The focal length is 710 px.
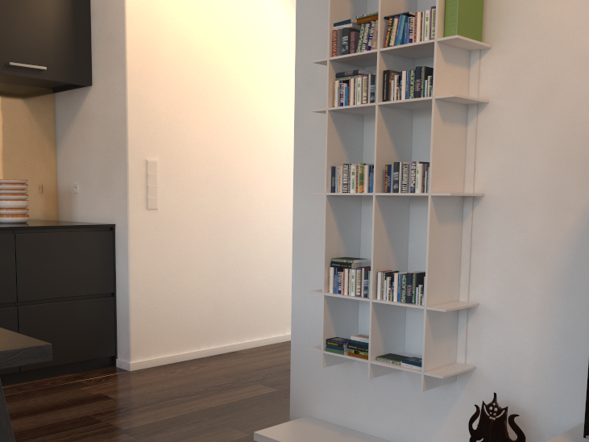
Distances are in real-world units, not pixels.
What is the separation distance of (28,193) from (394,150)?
9.28ft

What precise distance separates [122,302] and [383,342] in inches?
80.9

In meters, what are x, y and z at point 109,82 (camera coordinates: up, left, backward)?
(0.82, 1.10, -4.30)

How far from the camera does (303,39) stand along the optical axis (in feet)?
10.6

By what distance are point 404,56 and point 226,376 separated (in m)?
2.22

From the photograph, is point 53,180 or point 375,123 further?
point 53,180

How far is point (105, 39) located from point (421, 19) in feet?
7.81

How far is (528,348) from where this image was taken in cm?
252

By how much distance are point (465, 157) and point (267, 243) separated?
8.36ft

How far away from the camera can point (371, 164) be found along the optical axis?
2.79 meters

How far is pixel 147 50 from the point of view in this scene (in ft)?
14.1

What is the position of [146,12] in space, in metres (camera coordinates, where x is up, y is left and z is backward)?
(1.22, 0.87, -4.27)

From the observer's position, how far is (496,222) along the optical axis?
260cm

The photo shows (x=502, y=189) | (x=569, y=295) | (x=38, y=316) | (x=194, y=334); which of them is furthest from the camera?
(x=194, y=334)

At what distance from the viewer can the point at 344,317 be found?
2958 mm

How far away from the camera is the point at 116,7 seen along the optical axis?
423 cm

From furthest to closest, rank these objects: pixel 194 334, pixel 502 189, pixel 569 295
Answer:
pixel 194 334 > pixel 502 189 > pixel 569 295

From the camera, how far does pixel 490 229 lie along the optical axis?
2.61 metres

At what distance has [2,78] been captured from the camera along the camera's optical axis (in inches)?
170

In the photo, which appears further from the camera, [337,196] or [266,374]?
[266,374]

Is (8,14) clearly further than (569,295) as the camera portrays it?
Yes

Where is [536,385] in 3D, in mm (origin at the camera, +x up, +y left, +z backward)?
(-575, -842, -2492)

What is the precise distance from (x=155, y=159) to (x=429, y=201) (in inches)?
89.1
